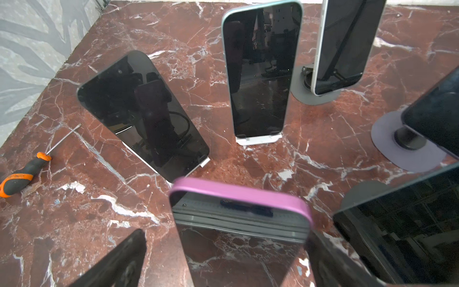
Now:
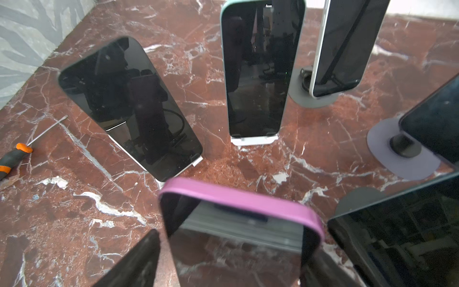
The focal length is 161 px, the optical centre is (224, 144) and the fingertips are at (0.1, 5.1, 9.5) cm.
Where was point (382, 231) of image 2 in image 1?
[394, 224]
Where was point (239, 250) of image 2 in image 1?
[247, 244]
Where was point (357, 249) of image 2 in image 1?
[367, 242]
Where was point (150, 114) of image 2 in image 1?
[158, 119]
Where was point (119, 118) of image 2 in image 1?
[127, 122]
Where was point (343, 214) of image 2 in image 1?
[348, 207]
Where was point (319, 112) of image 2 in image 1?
[322, 108]
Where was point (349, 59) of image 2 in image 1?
[354, 51]
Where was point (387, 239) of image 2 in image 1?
[399, 232]
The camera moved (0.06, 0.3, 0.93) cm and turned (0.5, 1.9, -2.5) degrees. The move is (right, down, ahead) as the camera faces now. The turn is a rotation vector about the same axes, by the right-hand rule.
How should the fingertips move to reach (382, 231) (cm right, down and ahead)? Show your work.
In image 1: (394, 224)
Lens distortion: small, but non-square pixels can throw off triangulation
Depth by eye ≈ 14.0 cm
Right of the camera ≈ 13.8 cm
Down from the camera ≈ 7.0 cm
Offset = (right, down, depth) - fingertips = (13.8, 7.0, 14.0) - (0.1, 5.1, 9.5) = (13.7, 1.9, 4.5) cm
Would the fingertips close on that exact spot? no
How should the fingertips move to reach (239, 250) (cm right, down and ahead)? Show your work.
In image 1: (247, 244)
Lens distortion: small
Without the rotation = (247, 244) rotated by (-0.5, -1.9, 2.5) degrees = (237, 246)
Shift in y = 246 - 250 = -4 px, too small to triangulate
Depth by eye ≈ 7.6 cm
Right of the camera ≈ 0.7 cm
Down from the camera ≈ 4.6 cm
Offset = (right, down, depth) - fingertips = (0.7, 4.6, 7.6) - (0.1, 5.1, 9.5) = (0.6, -0.5, -1.9) cm
Would the fingertips close on that exact spot? maybe
